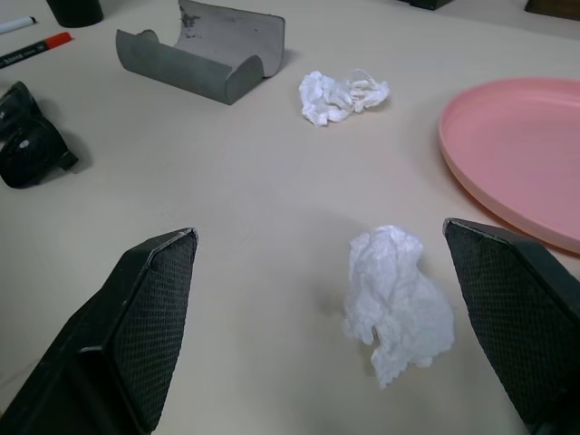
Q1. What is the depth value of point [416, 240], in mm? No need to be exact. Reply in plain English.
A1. Somewhere near 164 mm.

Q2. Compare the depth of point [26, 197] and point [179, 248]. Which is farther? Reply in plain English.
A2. Point [26, 197] is the farther one.

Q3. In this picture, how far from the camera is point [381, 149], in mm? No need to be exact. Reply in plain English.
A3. It's 276 mm away.

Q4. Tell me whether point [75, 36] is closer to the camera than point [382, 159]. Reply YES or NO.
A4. NO

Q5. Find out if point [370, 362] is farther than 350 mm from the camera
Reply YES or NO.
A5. NO

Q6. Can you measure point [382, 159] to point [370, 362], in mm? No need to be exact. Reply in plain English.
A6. Roughly 153 mm in a straight line.

